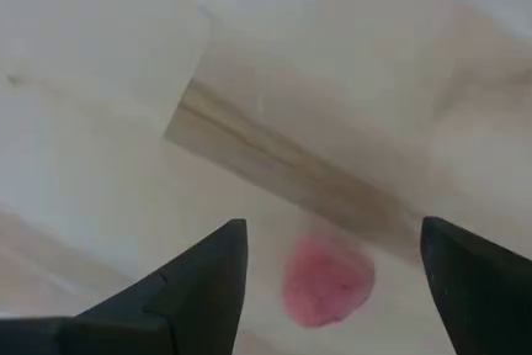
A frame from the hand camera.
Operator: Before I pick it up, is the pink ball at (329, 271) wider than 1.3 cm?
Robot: Yes
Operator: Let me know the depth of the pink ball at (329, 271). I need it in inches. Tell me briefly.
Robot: From where the picture was taken, the pink ball at (329, 271) is about 5.9 in away.
